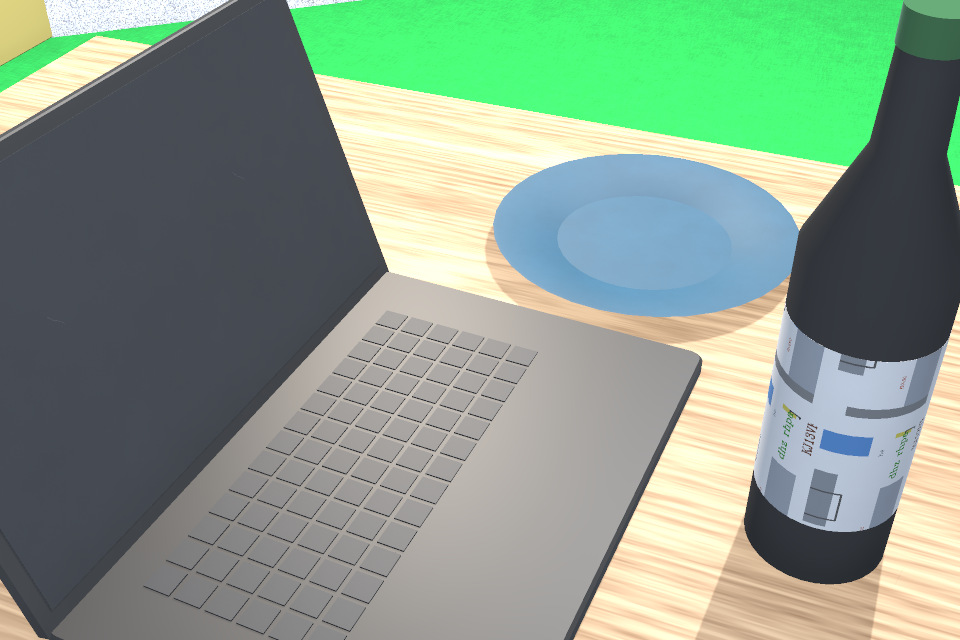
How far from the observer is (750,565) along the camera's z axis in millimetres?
611

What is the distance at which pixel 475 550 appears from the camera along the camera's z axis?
605 millimetres

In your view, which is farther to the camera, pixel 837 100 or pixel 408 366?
pixel 837 100

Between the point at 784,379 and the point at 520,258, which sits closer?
the point at 784,379

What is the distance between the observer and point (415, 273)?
836 millimetres

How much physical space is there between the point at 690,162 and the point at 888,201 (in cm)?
46.0

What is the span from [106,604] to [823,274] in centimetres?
38.5

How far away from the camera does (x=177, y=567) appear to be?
59.6 cm

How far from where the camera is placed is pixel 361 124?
1028 millimetres

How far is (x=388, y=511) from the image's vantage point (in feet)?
2.056

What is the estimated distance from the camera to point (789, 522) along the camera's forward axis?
1.925ft

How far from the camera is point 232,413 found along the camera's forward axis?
67.6cm

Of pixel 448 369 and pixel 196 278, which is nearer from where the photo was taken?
pixel 196 278

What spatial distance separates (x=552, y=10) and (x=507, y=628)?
9.715 feet

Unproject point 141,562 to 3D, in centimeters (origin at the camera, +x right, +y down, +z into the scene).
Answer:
(-17.8, 12.7, 59.9)

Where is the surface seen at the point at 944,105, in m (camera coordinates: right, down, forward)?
(0.188, -0.087, 0.462)

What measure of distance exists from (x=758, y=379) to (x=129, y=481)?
392 mm

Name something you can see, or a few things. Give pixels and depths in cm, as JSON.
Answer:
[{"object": "laptop", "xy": [283, 382], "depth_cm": 71.7}, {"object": "plate", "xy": [646, 235], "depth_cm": 86.9}]
